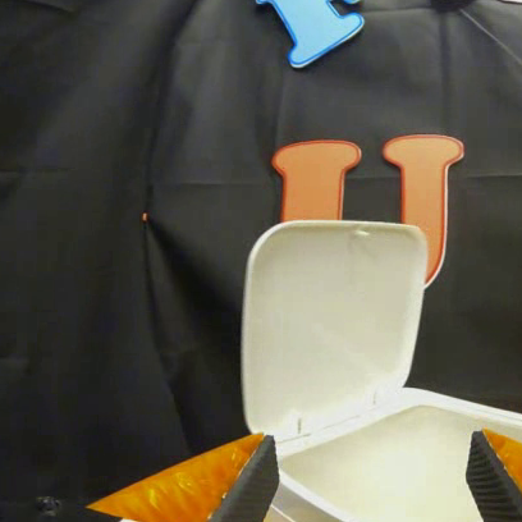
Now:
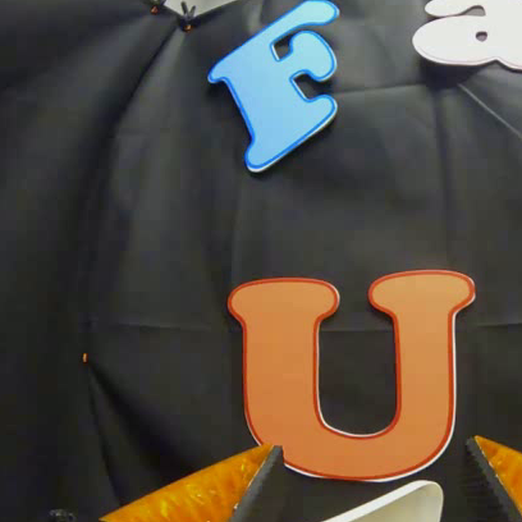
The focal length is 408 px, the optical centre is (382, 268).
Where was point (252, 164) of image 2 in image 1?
[295, 62]
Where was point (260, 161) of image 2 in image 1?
[301, 60]
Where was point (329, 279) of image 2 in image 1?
[354, 141]
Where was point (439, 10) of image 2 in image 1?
out of view
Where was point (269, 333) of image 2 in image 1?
[304, 181]
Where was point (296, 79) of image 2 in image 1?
[331, 2]
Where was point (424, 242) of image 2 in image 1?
[427, 116]
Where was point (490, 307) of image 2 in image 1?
[475, 164]
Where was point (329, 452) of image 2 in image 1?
hidden
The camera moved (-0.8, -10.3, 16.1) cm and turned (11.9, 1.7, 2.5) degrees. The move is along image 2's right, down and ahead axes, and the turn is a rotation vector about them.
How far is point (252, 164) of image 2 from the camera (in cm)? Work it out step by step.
Same point in image 1: (295, 62)
Lens distortion: too large to triangulate
Estimated depth ≈ 54.4 cm
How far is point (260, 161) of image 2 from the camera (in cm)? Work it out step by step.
Same point in image 1: (301, 60)
Lens distortion: too large to triangulate
Estimated depth ≈ 54.2 cm
